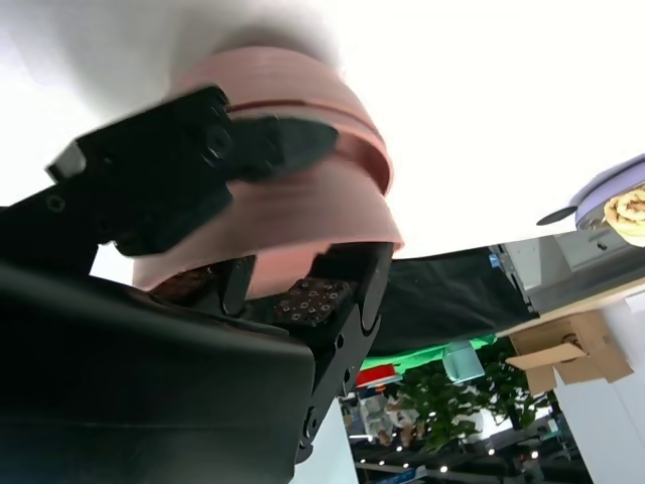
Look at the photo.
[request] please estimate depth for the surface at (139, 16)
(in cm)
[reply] 16.8 centimetres from the camera.
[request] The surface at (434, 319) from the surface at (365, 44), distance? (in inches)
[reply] It comes to 33.6 inches.
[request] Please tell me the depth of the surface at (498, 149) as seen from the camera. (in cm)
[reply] 37.3 centimetres or so.
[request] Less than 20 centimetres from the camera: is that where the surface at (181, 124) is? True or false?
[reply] true
